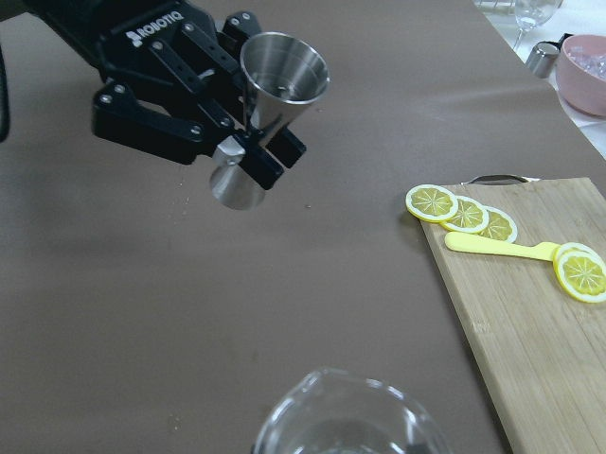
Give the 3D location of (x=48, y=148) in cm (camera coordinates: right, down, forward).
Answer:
(-31.5, -9.6, 53.9)

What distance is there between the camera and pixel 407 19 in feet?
2.76

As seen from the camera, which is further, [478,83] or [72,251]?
[478,83]

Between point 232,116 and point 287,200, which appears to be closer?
point 232,116

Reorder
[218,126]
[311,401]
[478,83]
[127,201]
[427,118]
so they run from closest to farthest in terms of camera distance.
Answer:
1. [218,126]
2. [311,401]
3. [127,201]
4. [427,118]
5. [478,83]

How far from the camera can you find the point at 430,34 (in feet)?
2.65

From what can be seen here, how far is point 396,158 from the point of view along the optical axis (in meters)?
0.58

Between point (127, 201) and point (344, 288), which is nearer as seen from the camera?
point (344, 288)

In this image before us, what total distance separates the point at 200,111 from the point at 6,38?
0.64 meters

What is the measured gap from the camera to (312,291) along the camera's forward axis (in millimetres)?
442

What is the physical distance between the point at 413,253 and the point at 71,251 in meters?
0.36

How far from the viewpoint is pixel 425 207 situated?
49.6 centimetres

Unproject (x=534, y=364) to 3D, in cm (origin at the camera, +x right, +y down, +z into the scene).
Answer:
(20.7, 12.5, 39.3)

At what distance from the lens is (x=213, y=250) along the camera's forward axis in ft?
1.52

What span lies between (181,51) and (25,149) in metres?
0.37

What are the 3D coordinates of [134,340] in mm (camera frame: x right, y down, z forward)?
(-152, 104, 394)

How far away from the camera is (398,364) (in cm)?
40.1

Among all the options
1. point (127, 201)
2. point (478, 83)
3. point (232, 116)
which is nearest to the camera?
point (232, 116)

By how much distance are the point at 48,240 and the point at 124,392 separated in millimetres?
191

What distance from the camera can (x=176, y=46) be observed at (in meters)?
0.27

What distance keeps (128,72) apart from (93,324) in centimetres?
25.2

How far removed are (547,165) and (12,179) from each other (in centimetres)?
67.4

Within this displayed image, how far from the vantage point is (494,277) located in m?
0.45
